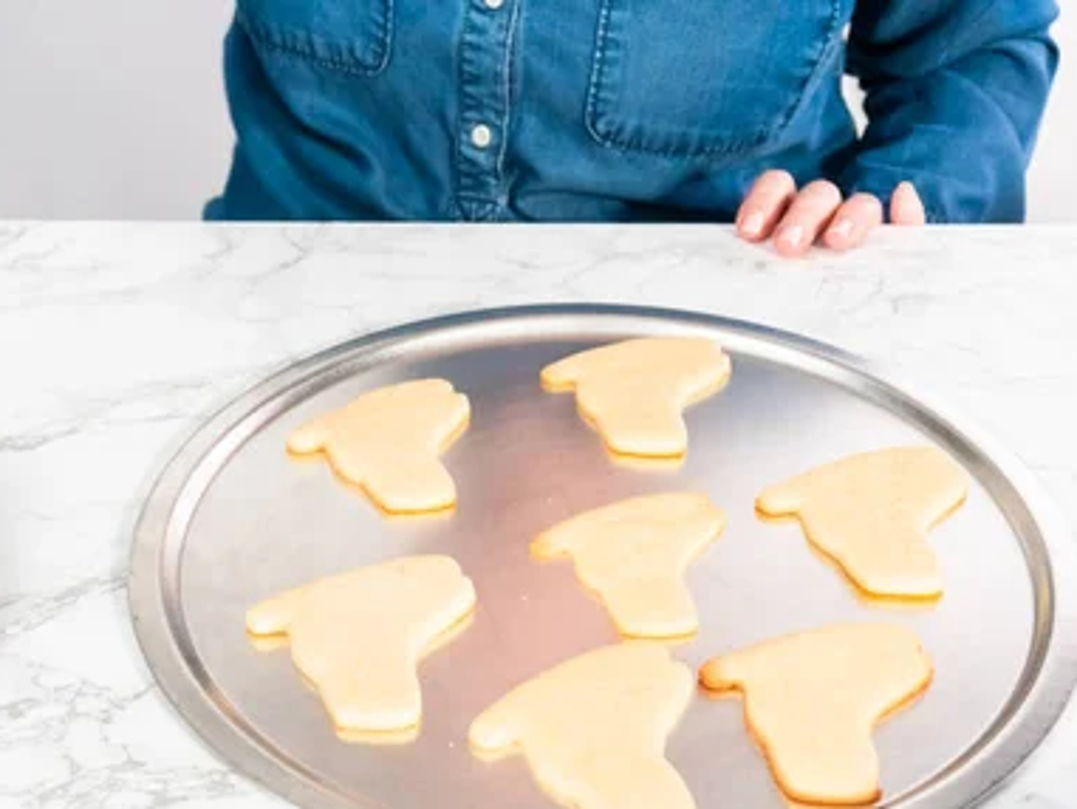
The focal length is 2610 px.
Query: Can you tell how much farther the camera is from pixel <1033, 456> than from pixel <925, 762>?
Result: about 145 mm
Query: Who's farther from the camera here, pixel <142, 377> or the cookie on baking sheet seen at <368, 635>?
Result: pixel <142, 377>
Query: In the actual world, the cookie on baking sheet seen at <368, 635> is how far from the round metal tray seen at <546, 612>?
Result: about 74 mm
Query: For this image, determine the depth of the round metal tray seen at <546, 612>.
Result: about 983 mm
Query: please estimate depth for pixel <391, 697>
Result: about 934 mm
Query: Pixel <391, 697> to pixel <1033, 456>, how far?
Result: about 306 mm
